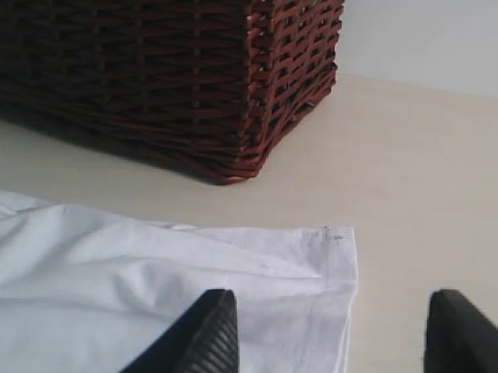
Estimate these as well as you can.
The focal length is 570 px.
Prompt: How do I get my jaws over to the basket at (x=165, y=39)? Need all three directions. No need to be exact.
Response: left: 114 millimeters, up: 17 millimeters and forward: 318 millimeters

